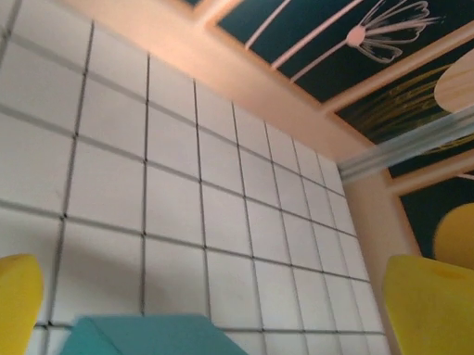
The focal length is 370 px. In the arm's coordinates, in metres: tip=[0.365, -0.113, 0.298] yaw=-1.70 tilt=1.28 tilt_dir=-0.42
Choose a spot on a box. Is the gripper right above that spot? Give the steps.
Box: pixel (147, 336)
Spot straight below the gripper: below the picture
Error right in the picture ≈ 0.097 m
Error up in the picture ≈ 0.023 m
Picture right, in the arm's axes = (cos(yaw), sin(yaw)) = (cos(-1.70), sin(-1.70)) = (-0.129, -0.992)
Picture up, in the arm's axes = (-sin(yaw), cos(yaw)) = (0.992, -0.129)
Move = error right × picture right + error up × picture up = 0.097 × (-0.129, -0.992) + 0.023 × (0.992, -0.129) = (0.010, -0.099) m
New position = tip + move = (0.365, -0.113) + (0.010, -0.099) = (0.375, -0.212) m
Length of the move = √(0.010² + (-0.099)²) = 0.100 m
Lined up (within 0.02 m)? 0.100 ≥ 0.02, so no
